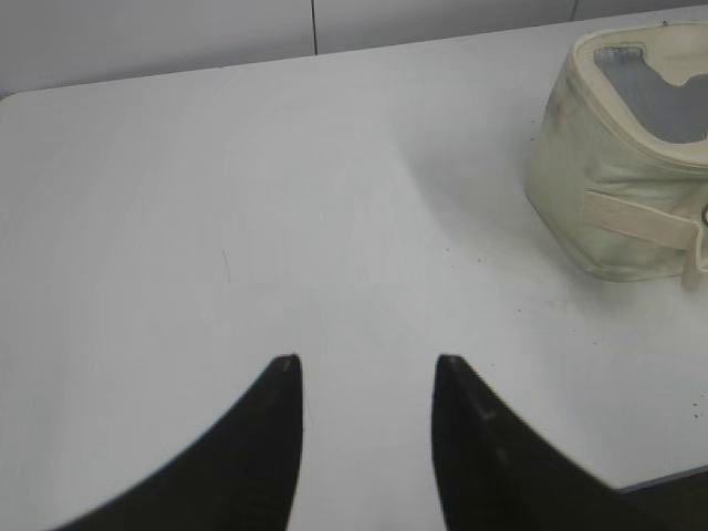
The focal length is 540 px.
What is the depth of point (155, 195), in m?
0.516
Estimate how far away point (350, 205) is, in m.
0.499
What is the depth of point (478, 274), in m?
0.440
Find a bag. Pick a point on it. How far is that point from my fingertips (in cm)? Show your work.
Where the fingertips would meet: pixel (366, 408), depth: about 12.0 cm
Bag: pixel (620, 155), depth: about 35.2 cm
Forward = object depth - fingertip depth = 35.2 - 12.0 = 23.2 cm
Right of the fingertips: about 16.8 cm
Down from the fingertips: about -9.5 cm
Total distance = sqrt(forward^2 + right^2 + down^2) = sqrt(23.2^2 + 16.8^2 + (-9.5)^2) = 30.2 cm
